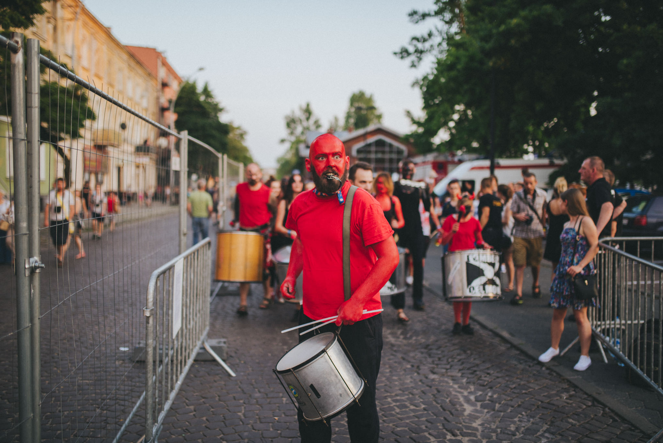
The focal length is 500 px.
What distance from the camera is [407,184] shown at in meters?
6.79

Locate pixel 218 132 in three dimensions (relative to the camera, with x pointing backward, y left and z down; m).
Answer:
(-51.91, 11.80, -9.25)

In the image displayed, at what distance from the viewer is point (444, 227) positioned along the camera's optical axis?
6332 millimetres

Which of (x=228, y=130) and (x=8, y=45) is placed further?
(x=228, y=130)

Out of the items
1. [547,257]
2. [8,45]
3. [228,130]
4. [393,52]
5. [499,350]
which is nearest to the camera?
[8,45]

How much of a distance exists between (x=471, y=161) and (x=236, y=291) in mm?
16318

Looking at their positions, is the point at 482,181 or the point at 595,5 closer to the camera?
the point at 482,181

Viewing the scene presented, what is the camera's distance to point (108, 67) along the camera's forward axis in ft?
118

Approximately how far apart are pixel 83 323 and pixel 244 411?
1483mm

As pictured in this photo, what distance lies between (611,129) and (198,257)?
1316cm

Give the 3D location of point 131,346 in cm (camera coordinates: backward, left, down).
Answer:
(-420, 168, 105)

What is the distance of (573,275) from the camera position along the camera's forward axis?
14.7 ft

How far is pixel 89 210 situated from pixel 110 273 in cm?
48

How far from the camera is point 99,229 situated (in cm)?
292

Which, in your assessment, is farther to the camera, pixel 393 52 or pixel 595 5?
pixel 393 52

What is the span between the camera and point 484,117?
2142 cm

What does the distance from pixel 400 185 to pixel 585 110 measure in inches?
532

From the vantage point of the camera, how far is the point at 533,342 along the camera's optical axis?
550cm

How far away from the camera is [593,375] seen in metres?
4.46

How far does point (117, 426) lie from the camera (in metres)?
3.36

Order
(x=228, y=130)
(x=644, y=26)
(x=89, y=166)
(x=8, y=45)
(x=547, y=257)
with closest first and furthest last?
(x=8, y=45)
(x=89, y=166)
(x=547, y=257)
(x=644, y=26)
(x=228, y=130)

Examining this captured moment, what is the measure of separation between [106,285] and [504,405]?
3.03 m

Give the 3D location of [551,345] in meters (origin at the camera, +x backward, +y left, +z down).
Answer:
(-5.29, -2.33, 1.31)
